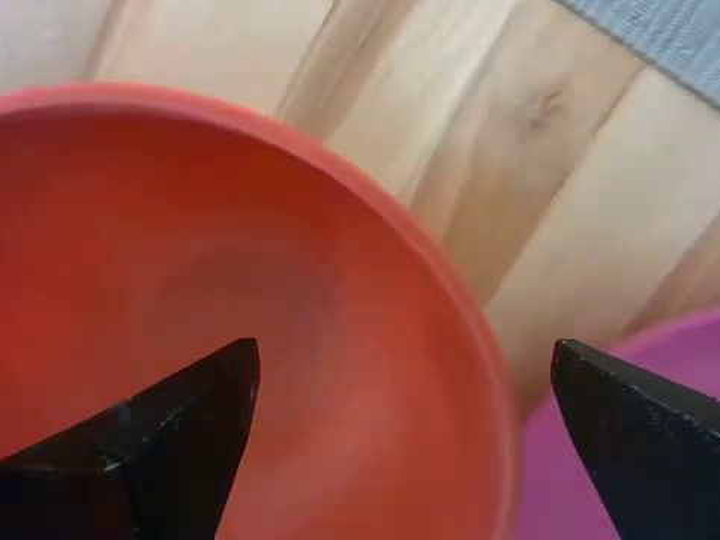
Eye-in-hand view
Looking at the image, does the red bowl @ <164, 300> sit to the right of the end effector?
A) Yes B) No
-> B)
